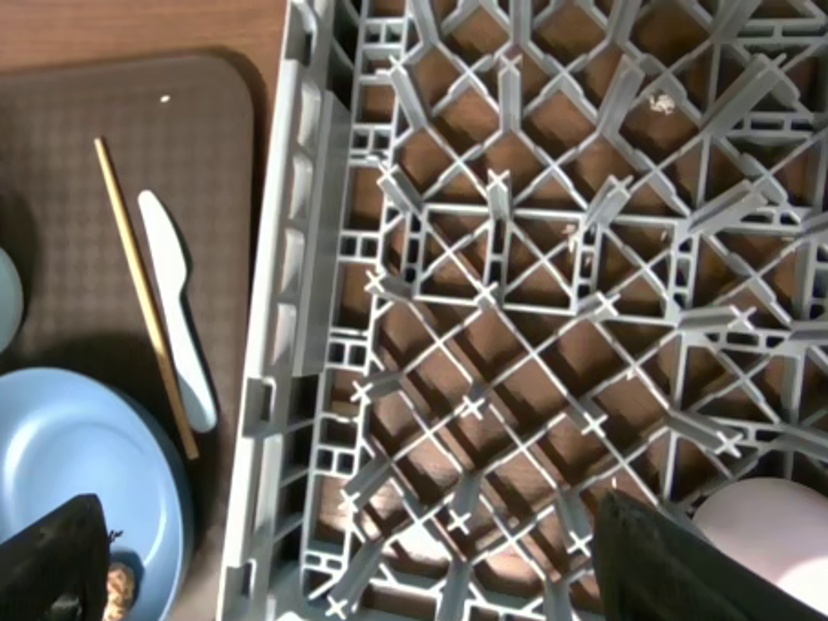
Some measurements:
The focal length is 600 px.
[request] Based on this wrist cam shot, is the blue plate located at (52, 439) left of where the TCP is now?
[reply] yes
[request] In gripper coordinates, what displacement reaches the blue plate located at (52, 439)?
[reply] left: 8.8 inches, down: 7.2 inches and forward: 11.2 inches
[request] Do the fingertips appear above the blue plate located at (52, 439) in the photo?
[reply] no
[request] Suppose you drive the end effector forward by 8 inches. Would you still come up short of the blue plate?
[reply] yes
